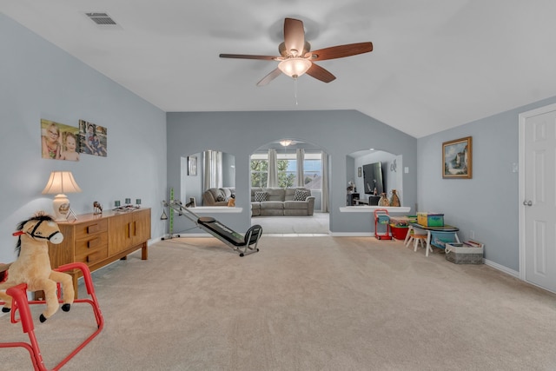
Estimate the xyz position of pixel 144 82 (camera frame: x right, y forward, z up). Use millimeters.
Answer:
(-2077, 4129, 1611)

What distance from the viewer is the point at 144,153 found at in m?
4.88

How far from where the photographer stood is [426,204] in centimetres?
544

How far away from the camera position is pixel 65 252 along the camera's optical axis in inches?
106

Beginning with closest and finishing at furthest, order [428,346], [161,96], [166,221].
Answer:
1. [428,346]
2. [161,96]
3. [166,221]

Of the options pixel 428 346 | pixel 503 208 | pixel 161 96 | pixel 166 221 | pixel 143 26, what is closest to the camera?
pixel 428 346

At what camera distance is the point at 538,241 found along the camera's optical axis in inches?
122

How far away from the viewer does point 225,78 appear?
4.09 metres

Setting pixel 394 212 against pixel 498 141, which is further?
pixel 394 212

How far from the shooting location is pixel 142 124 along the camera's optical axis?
15.7 ft

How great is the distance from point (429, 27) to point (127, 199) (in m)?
4.41

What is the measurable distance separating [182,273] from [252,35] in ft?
10.1

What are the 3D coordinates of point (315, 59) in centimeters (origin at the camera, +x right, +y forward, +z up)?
(38, 270, 128)

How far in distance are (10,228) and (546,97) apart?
573 centimetres

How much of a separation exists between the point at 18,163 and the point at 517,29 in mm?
4813

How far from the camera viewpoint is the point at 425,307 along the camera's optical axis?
257cm

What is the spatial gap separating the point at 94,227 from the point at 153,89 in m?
2.54

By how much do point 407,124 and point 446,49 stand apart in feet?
8.18

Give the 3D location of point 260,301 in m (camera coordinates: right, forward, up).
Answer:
(-0.18, 2.71, -1.18)

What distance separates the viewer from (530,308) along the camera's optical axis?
8.30 feet

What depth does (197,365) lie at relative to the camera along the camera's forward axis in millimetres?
1763

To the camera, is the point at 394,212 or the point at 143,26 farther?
the point at 394,212

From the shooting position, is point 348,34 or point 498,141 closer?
point 348,34
